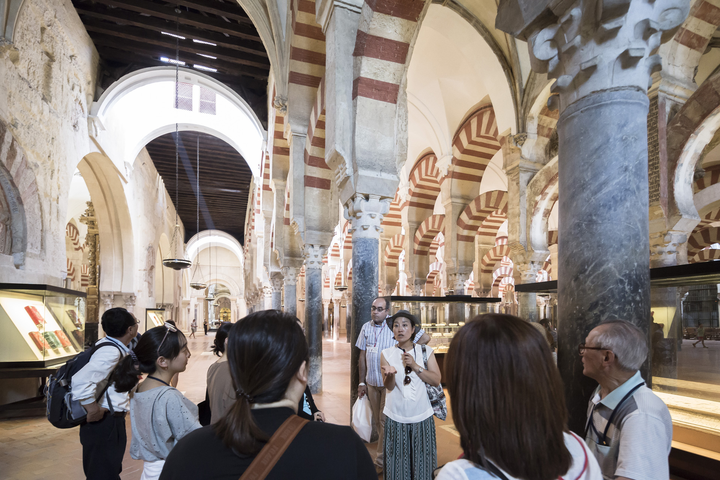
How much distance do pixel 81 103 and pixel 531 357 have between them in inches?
396

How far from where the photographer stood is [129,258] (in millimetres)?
11727

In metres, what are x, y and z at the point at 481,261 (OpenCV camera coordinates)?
(3.23, 0.56, 11.52)

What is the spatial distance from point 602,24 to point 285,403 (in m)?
1.93

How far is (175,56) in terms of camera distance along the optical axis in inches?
423

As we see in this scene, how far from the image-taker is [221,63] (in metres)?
11.0

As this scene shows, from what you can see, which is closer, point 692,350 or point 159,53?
point 692,350

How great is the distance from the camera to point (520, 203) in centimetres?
694

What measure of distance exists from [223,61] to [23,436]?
30.6 feet

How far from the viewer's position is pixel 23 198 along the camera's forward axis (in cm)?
588

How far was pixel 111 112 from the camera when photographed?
1035cm

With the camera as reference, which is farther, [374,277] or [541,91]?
[541,91]

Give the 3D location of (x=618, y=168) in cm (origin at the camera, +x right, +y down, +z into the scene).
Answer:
(105, -29, 176)

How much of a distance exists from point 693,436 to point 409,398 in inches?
56.3

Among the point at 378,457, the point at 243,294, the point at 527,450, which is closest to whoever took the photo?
the point at 527,450

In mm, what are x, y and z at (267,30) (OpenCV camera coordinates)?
(-1615, -3666, 7562)

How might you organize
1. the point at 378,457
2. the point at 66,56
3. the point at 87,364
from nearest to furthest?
1. the point at 87,364
2. the point at 378,457
3. the point at 66,56

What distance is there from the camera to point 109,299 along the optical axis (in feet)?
36.8

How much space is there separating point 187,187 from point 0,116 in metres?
16.0

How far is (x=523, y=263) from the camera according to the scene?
6922mm

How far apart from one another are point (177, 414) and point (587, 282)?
1.64 m

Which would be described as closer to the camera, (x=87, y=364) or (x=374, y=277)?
(x=87, y=364)

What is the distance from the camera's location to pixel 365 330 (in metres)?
3.50
